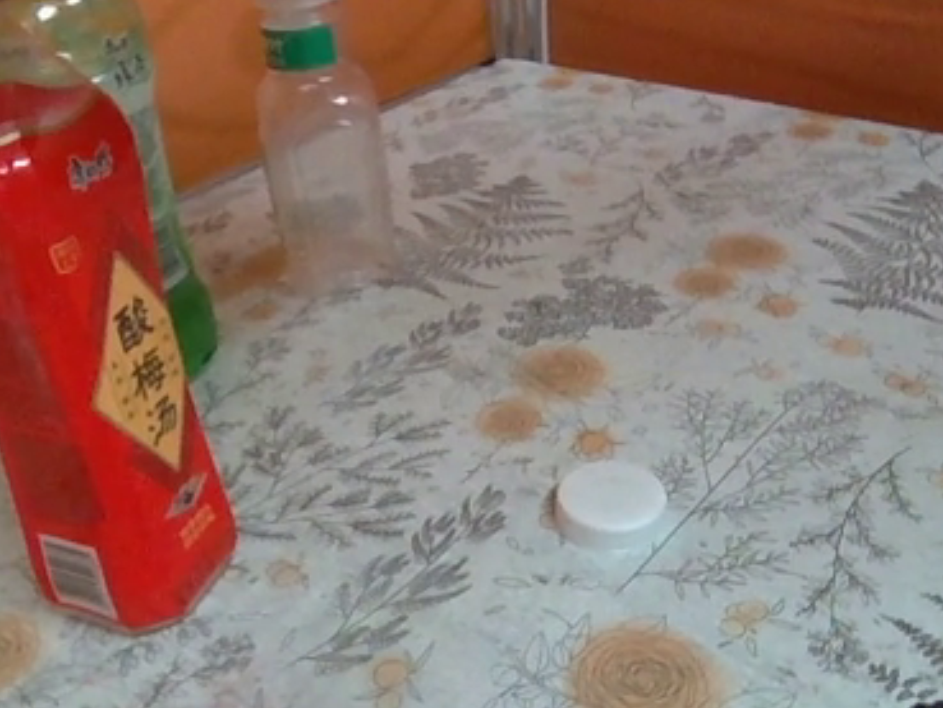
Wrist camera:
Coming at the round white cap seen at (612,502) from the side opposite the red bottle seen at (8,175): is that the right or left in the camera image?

Right.

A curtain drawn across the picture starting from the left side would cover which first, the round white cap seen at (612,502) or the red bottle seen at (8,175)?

The red bottle.

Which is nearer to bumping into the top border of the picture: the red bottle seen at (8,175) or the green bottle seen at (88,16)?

The green bottle.

